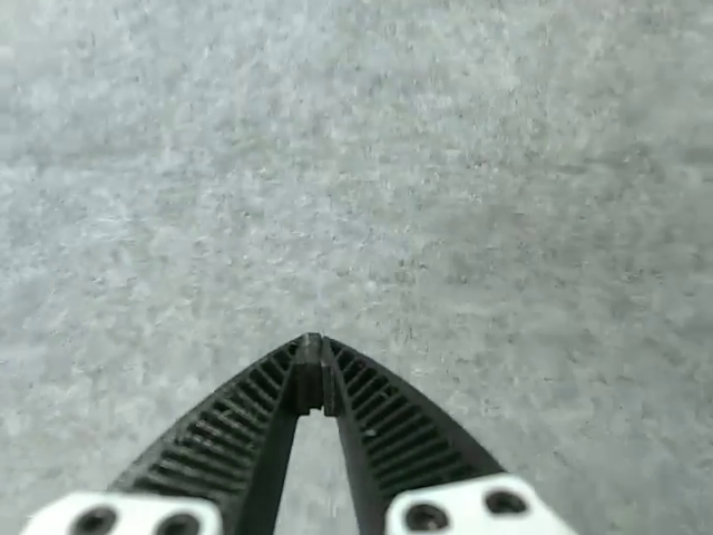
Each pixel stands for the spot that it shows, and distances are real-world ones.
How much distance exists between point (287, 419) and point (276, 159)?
134 mm

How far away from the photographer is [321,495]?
0.207m

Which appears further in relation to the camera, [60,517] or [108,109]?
[108,109]

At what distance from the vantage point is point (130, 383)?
8.47 inches

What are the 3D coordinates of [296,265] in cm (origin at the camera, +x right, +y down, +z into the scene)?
(-2.0, 0.1, 21.2)

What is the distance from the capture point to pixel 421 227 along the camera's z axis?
0.209 metres

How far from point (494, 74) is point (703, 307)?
0.124 meters

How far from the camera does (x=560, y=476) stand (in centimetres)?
19.9

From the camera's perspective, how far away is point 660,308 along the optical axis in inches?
7.91

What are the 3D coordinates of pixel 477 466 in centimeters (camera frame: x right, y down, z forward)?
(2.1, 3.3, 8.2)

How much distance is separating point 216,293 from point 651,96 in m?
0.195

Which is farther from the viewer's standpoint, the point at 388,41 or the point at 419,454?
the point at 388,41

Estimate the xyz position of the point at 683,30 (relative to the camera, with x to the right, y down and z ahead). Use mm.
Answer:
(138, -95, 205)

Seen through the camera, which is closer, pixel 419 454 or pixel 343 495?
pixel 419 454

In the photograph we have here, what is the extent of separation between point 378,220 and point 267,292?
5.5cm

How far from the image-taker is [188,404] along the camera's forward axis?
0.697ft

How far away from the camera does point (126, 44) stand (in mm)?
222

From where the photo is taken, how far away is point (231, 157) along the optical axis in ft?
0.712

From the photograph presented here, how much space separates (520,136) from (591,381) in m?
0.102

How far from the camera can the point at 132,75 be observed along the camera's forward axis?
0.222 meters
